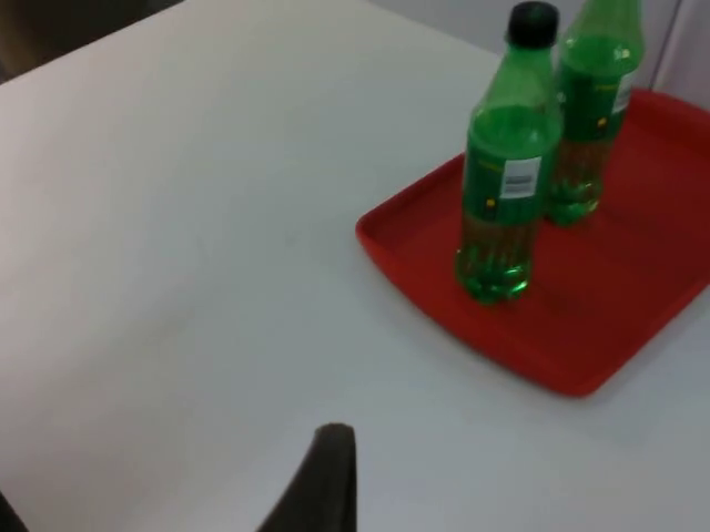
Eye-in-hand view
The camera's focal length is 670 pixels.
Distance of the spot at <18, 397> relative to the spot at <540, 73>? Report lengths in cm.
44.9 cm

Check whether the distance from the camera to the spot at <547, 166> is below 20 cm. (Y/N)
N

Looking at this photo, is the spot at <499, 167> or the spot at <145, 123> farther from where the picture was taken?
The spot at <145, 123>

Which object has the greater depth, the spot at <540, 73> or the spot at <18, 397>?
The spot at <18, 397>

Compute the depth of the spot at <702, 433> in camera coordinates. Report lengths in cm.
47.8 cm

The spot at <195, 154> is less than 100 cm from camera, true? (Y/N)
Y

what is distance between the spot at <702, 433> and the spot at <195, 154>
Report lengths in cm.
54.0 cm

